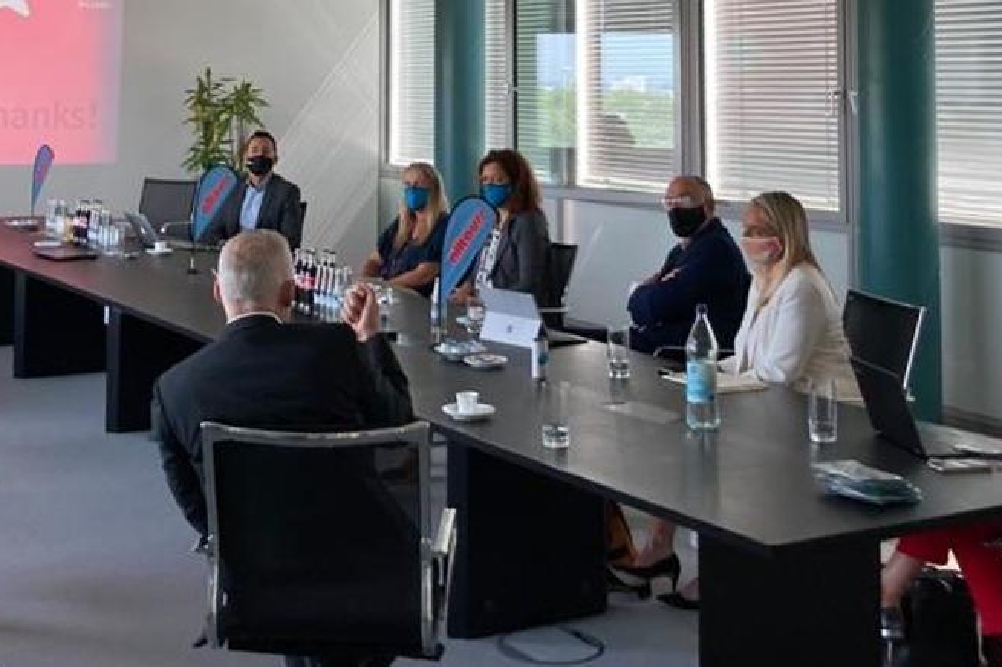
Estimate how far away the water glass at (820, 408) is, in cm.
341.8
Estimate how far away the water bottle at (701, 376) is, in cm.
351.6
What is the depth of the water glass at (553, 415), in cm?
368.2
